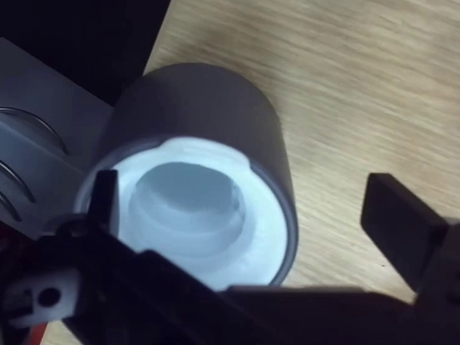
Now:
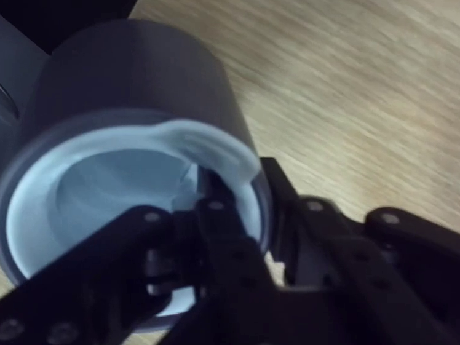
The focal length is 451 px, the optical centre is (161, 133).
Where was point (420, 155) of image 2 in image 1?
[443, 126]
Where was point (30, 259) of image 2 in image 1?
hidden
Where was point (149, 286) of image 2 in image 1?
on the gripper
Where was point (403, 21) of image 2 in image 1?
[402, 5]
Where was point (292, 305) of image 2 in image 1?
on the gripper
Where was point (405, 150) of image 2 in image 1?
[427, 122]
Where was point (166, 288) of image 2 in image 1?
on the gripper
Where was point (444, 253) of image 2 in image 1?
on the gripper
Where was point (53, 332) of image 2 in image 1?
on the gripper
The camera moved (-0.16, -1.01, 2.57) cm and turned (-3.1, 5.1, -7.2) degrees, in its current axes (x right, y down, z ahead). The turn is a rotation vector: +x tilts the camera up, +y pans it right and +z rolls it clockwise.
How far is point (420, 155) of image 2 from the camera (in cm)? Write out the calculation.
In image 1: (443, 126)
Lens distortion: small
Without the rotation = (443, 126) rotated by (3.1, -5.1, 7.2) degrees = (390, 134)
Parallax in x = 390 − 420 = -30 px
Pixels from centre = 390 − 161 = 229 px
Depth = (focal length × move right − pixels from centre × move ahead) / parallax = (451 × (-0.16) − 229 × 2.57) / (-30) = (-72.16 − 588.53) / (-30) = -660.69 / (-30) = 22.0 cm
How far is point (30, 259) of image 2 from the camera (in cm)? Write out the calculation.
In image 1: hidden, so can't triangulate
Estimated depth ≈ 15.2 cm
